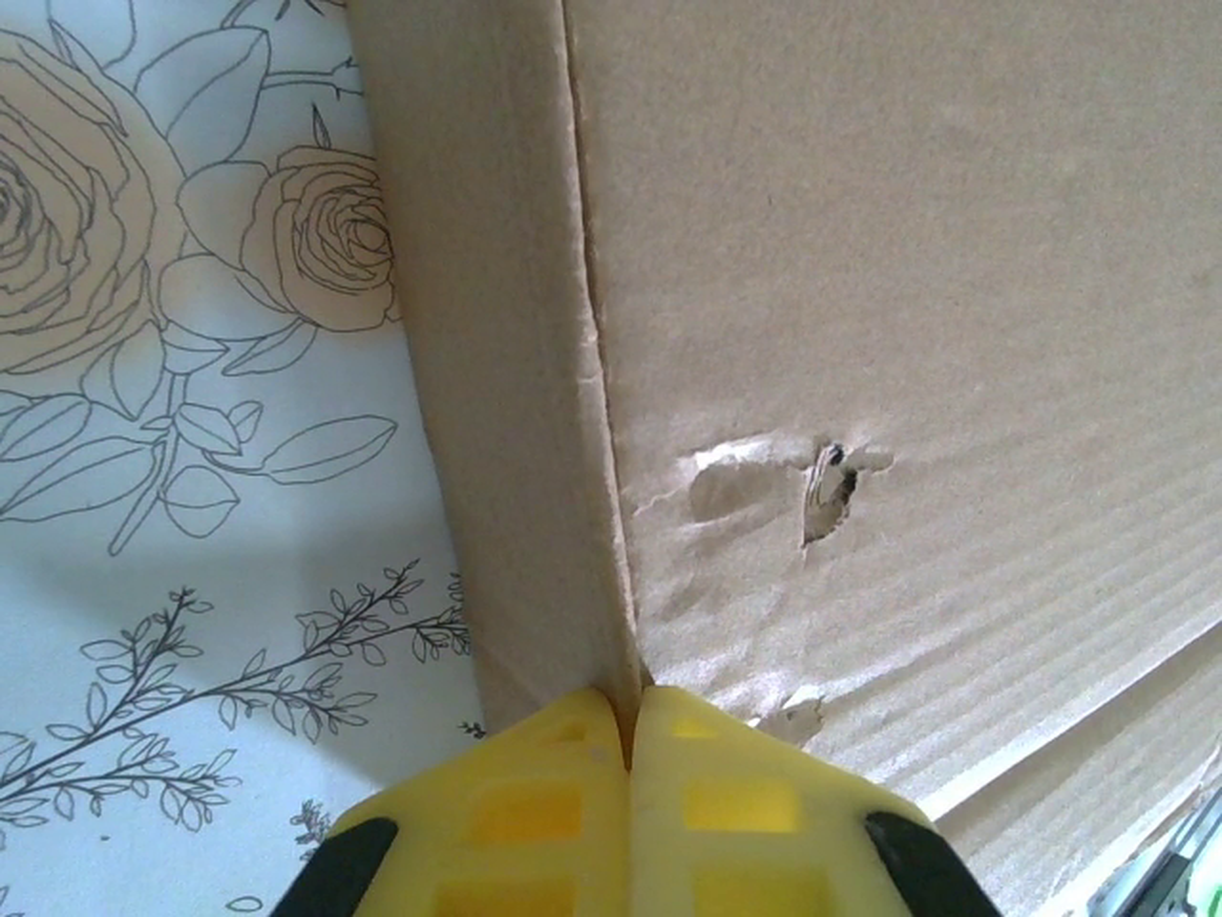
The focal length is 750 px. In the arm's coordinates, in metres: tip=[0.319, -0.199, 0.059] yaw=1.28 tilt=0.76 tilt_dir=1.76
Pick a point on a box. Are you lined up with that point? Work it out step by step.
Box: pixel (812, 319)
Going straight down, the gripper lands at: (520, 669)
Gap right in the picture ≈ 0.046 m
Gap up in the picture ≈ 0.052 m
Picture right, in the arm's axes = (cos(yaw), sin(yaw)) = (cos(1.28), sin(1.28)) = (0.287, 0.958)
Picture up, in the arm's axes = (-sin(yaw), cos(yaw)) = (-0.958, 0.287)
Move = gap right × picture right + gap up × picture up = 0.046 × (0.287, 0.958) + 0.052 × (-0.958, 0.287) = (-0.037, 0.059) m
Target = tip + move = (0.319, -0.199) + (-0.037, 0.059) = (0.282, -0.140) m
Length of the move = √((-0.037)² + 0.059²) = 0.070 m
Lined up (within 0.02 m)? 0.070 ≥ 0.02, so no
